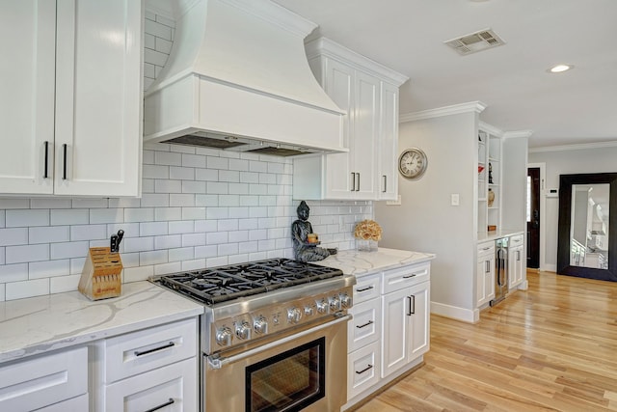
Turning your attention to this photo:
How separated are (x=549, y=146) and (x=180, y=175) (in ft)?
23.6

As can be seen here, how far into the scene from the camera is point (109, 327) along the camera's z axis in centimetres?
127

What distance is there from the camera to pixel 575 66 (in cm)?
290

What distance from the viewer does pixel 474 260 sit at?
4.16 m

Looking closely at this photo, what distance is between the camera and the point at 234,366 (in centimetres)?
161

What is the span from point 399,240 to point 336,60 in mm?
2729

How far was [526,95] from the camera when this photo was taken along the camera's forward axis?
3707 millimetres

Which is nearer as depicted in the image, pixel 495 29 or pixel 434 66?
pixel 495 29

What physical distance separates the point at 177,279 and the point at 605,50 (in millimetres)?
3207

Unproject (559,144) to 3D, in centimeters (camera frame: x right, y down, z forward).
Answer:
(456, -112, 674)

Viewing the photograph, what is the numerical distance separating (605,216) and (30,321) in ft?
26.4

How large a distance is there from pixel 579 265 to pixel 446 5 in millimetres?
6560

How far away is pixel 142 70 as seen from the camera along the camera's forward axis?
1.65 m

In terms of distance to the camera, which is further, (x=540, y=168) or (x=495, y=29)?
(x=540, y=168)

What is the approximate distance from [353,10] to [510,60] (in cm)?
145

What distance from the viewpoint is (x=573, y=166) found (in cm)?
685

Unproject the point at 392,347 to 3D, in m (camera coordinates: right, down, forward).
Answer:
(0.60, 1.01, 2.63)

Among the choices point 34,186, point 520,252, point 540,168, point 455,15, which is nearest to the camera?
point 34,186

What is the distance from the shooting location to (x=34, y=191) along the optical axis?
137cm

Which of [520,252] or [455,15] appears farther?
[520,252]

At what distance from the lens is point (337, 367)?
2.13 m

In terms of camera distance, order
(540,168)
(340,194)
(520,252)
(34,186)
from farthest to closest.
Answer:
(540,168), (520,252), (340,194), (34,186)

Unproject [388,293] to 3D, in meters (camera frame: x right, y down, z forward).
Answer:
(0.55, 0.60, 2.54)
